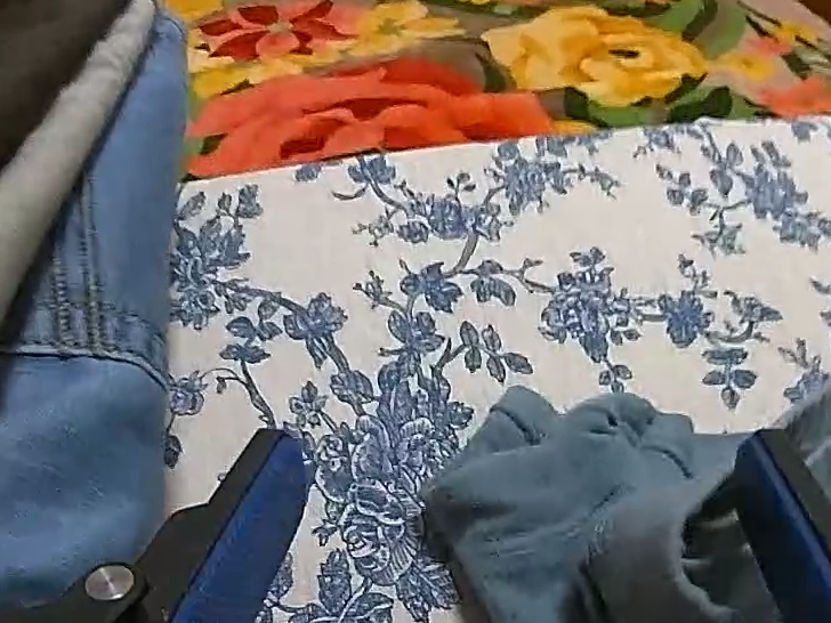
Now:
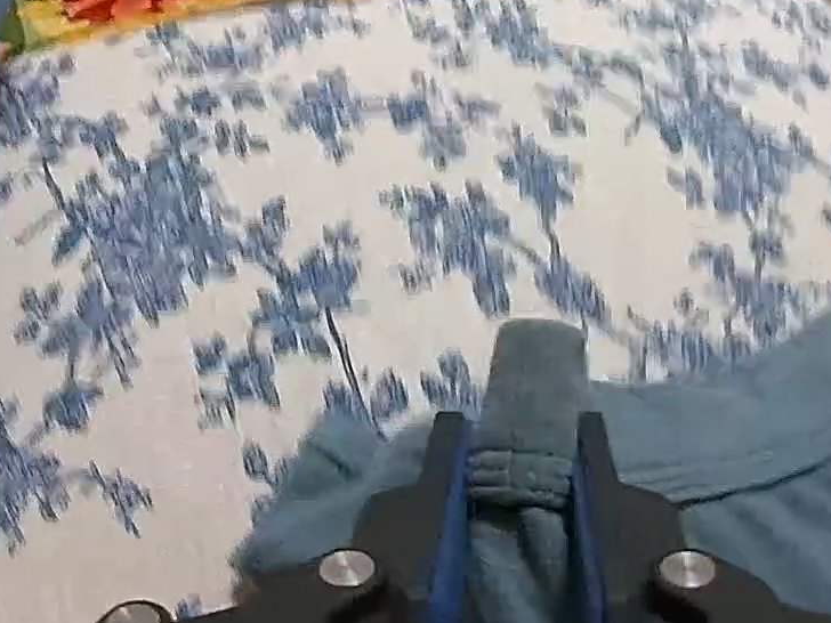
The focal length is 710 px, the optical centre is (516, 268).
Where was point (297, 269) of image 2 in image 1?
hidden
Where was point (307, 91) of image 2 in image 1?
[563, 281]
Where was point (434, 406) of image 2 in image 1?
out of view
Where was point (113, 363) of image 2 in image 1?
out of view
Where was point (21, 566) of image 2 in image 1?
out of view
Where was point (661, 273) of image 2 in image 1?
out of view
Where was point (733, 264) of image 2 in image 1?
out of view
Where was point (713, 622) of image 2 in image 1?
on the gripper
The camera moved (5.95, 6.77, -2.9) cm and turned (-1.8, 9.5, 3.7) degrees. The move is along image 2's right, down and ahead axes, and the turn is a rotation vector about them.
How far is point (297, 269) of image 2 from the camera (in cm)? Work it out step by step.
Match in image 1: hidden, so can't triangulate
Estimated depth ≈ 20.3 cm
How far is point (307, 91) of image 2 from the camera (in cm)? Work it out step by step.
Match in image 1: (563, 281)
Lens distortion: too large to triangulate
Estimated depth ≈ 26.8 cm
